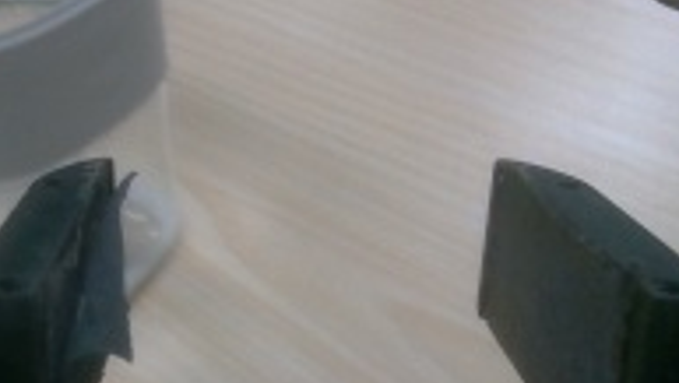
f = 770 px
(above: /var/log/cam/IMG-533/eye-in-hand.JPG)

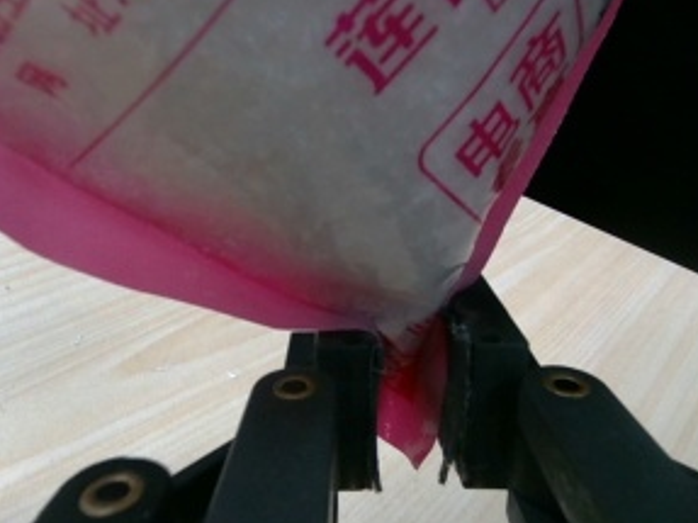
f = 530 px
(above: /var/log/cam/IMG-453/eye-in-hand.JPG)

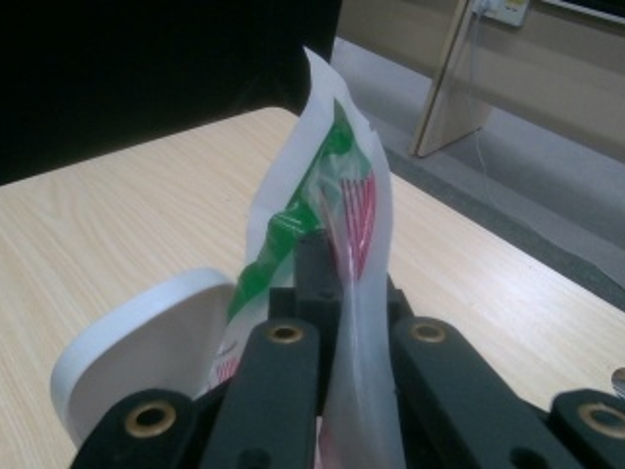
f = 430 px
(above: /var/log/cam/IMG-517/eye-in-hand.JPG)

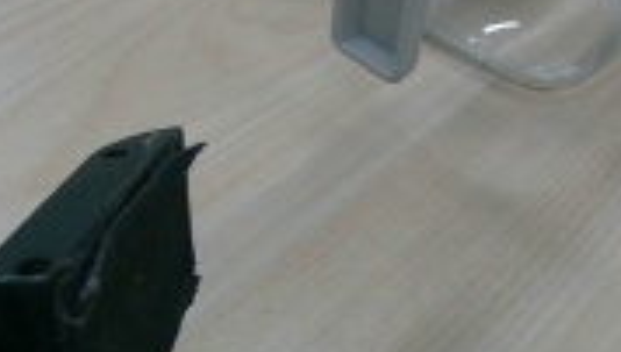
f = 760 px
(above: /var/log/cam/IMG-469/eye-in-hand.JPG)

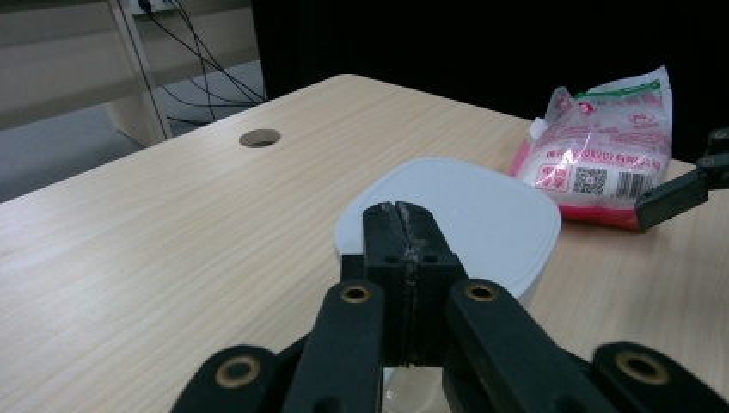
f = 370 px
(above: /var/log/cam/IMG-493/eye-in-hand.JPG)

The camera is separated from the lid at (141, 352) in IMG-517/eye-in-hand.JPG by 0.135 m.
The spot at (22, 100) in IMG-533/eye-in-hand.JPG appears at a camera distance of 0.153 m.
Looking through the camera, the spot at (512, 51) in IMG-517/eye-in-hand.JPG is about 1.442 m away.
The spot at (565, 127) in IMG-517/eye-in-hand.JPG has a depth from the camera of 1.458 m.
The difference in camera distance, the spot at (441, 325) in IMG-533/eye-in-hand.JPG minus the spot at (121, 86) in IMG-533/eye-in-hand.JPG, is 0.059 m.
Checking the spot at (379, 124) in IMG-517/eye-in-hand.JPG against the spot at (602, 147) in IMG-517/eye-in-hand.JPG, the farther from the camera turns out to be the spot at (379, 124) in IMG-517/eye-in-hand.JPG.
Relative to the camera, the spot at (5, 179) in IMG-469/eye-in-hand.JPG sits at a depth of 0.186 m.
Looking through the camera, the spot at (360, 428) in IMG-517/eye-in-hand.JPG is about 0.070 m away.
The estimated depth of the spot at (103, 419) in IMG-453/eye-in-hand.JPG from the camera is 0.168 m.
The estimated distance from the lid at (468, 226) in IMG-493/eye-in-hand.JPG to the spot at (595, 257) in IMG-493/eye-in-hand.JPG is 0.202 m.
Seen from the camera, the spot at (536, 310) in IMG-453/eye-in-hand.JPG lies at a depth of 0.241 m.
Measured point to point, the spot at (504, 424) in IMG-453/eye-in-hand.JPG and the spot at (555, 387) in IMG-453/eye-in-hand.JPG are 0.011 m apart.
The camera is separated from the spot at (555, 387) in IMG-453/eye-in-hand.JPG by 0.071 m.
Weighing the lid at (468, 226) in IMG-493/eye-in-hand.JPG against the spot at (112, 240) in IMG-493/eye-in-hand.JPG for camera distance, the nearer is the lid at (468, 226) in IMG-493/eye-in-hand.JPG.
